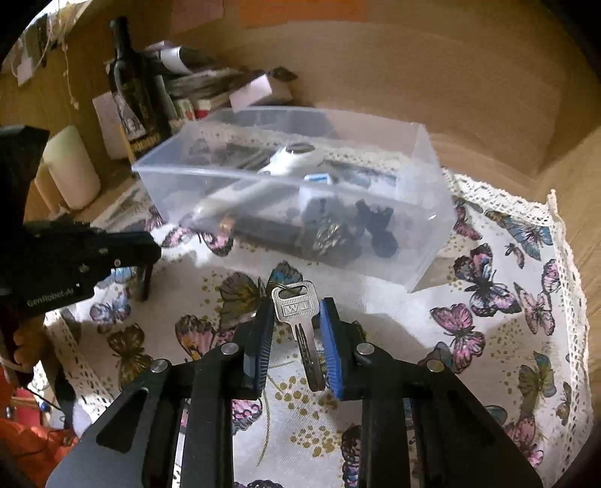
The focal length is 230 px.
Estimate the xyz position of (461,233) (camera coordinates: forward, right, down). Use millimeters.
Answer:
(191, 169, -16)

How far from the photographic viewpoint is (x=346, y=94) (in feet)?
0.949

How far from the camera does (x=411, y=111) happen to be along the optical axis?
264mm

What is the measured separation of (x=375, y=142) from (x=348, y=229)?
0.168 meters

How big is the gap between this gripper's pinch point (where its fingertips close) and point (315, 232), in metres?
0.056

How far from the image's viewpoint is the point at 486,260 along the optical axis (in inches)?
6.60

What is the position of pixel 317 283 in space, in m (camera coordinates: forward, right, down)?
(0.169, 0.017, 0.025)

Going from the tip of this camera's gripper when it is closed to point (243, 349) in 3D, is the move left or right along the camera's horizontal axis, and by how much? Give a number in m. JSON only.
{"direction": "left", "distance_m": 0.019}

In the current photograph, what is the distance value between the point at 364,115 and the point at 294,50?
0.606 ft

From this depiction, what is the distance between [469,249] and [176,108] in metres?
0.434

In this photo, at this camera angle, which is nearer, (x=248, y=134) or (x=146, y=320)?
(x=146, y=320)

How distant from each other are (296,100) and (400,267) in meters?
0.323

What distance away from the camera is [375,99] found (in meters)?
0.276

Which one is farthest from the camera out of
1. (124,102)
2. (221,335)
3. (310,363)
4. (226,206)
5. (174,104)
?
(174,104)

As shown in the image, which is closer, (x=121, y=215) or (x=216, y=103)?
(x=121, y=215)

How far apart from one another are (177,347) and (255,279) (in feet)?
0.258

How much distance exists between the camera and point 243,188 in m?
0.146

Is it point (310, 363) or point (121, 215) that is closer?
point (310, 363)

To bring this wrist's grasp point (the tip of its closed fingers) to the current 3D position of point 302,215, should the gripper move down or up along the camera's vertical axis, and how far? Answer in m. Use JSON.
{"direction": "up", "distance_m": 0.058}

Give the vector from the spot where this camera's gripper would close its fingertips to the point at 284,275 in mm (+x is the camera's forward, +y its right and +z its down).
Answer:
(46, -9, -17)

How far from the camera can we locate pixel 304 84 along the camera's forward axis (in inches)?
11.88

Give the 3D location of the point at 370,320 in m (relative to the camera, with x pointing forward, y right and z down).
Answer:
(0.148, 0.052, 0.048)

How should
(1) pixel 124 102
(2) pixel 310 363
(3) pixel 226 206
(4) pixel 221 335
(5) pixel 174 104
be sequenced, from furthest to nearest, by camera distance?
(5) pixel 174 104 → (1) pixel 124 102 → (3) pixel 226 206 → (4) pixel 221 335 → (2) pixel 310 363

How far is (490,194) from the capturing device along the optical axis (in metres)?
0.215

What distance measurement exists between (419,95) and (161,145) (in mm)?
335

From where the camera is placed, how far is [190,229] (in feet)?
0.697

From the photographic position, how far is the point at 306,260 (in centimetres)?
18.2
